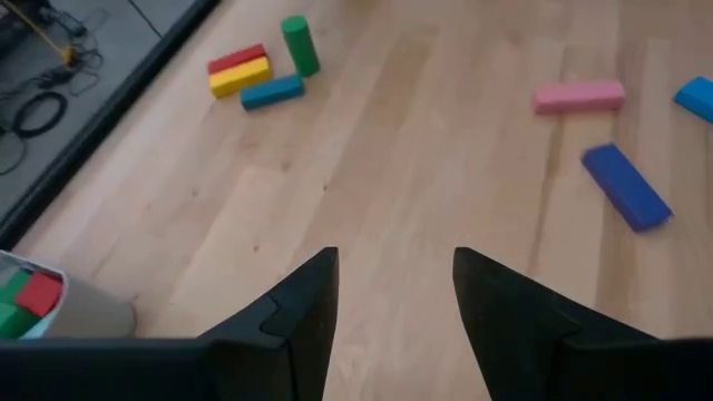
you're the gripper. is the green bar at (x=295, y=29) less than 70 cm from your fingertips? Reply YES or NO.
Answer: YES
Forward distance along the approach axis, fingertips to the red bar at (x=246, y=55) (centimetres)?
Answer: 38.8 cm
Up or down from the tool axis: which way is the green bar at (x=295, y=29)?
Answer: up
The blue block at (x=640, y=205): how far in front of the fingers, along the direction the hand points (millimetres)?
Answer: 160 mm
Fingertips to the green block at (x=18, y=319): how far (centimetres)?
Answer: 36.5 cm
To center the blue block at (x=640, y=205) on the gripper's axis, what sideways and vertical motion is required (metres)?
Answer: right 0.204 m and down 0.039 m
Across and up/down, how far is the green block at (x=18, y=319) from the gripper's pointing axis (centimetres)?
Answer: left 30.0 cm and down 14.0 cm
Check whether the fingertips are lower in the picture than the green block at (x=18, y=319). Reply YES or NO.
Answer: NO
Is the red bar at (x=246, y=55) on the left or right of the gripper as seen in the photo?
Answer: left
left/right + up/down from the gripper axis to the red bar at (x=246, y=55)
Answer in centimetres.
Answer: left 15.2 cm and up 7.7 cm
